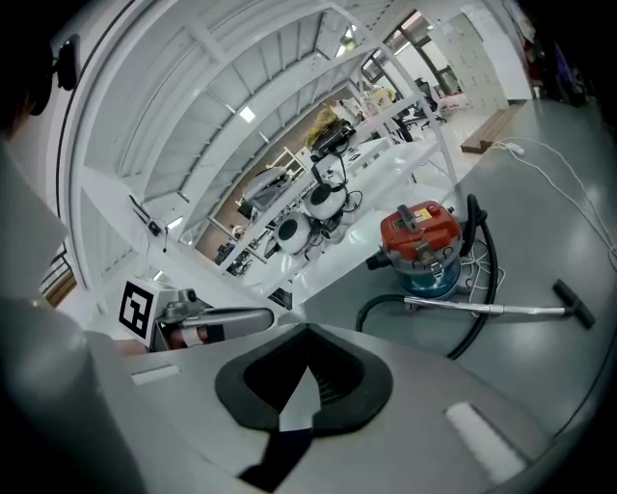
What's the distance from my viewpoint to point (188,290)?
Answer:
about 0.173 metres
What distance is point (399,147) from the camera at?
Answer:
about 1.078 metres
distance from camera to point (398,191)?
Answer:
about 1.511 metres
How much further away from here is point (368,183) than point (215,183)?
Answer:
about 0.207 metres
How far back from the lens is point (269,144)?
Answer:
about 1.138 metres
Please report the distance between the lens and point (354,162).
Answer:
about 1.388 metres
